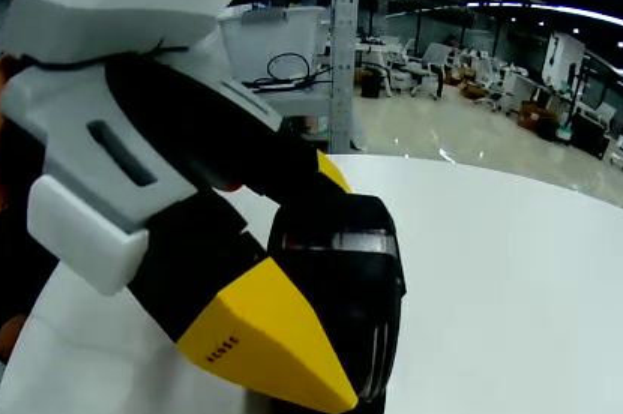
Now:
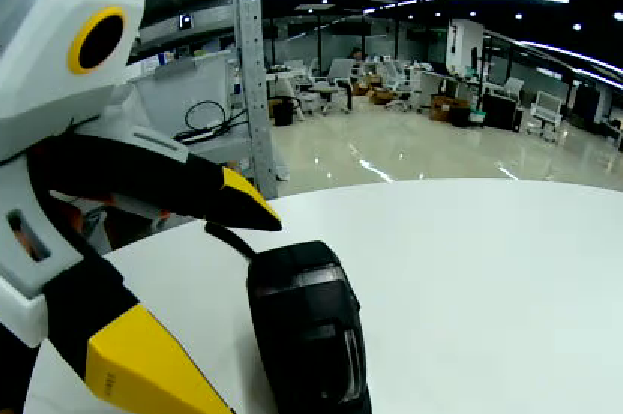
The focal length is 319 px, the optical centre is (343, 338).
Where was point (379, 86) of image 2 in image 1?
[471, 80]
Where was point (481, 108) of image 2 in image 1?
[569, 126]
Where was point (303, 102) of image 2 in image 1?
[393, 79]
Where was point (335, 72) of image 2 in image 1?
[430, 56]
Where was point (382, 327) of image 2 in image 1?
[426, 322]
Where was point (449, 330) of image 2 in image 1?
[501, 345]
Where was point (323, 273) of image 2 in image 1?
[369, 240]
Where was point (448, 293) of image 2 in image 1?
[508, 302]
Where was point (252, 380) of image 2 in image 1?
hidden
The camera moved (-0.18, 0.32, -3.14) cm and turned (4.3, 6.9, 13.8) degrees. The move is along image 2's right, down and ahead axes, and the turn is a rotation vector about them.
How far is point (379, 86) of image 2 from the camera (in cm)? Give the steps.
Same point in image 1: (471, 80)
Lens distortion: too large to triangulate
Estimated depth ≈ 374.1 cm
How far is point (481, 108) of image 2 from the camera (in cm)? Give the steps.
Same point in image 1: (569, 126)
Lens distortion: too large to triangulate
Estimated depth ≈ 315.6 cm
